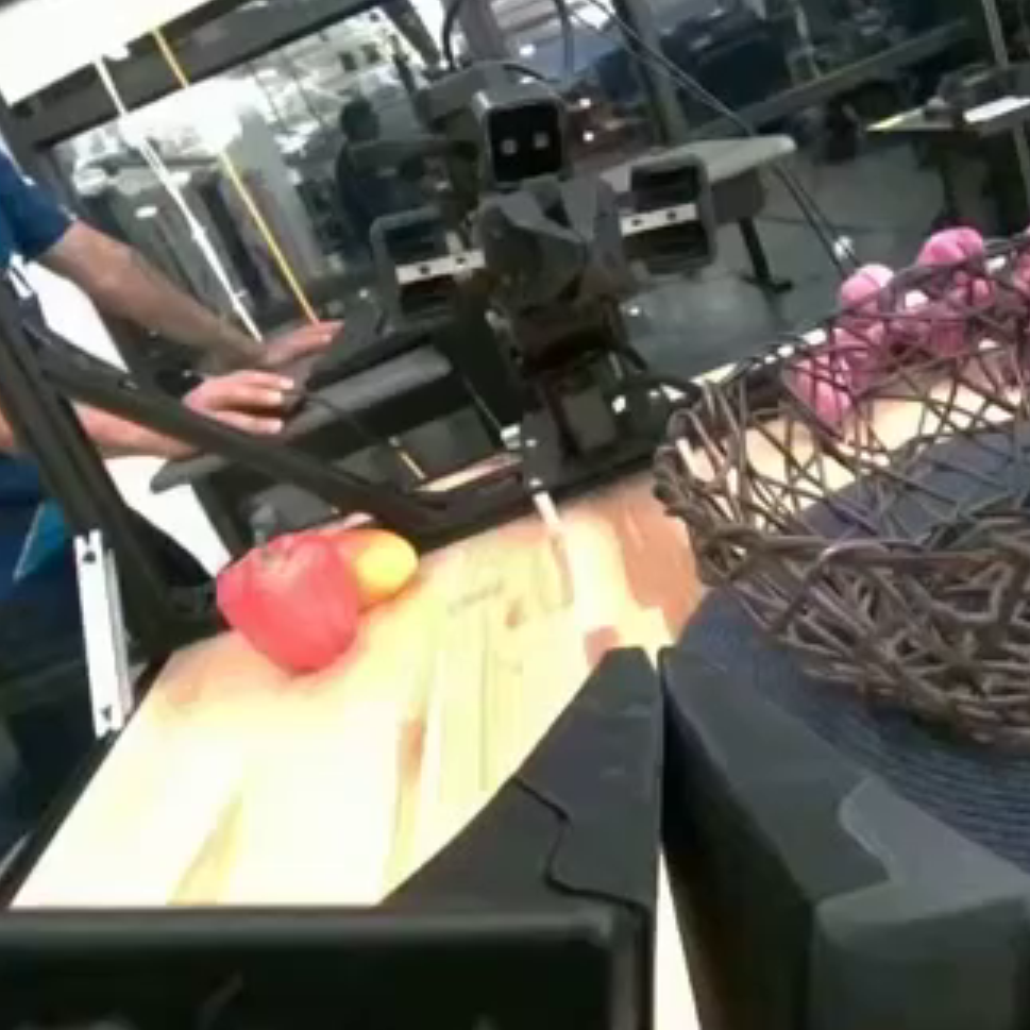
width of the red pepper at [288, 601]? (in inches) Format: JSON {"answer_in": 3.0}
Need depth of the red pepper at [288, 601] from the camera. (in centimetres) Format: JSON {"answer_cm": 62.9}
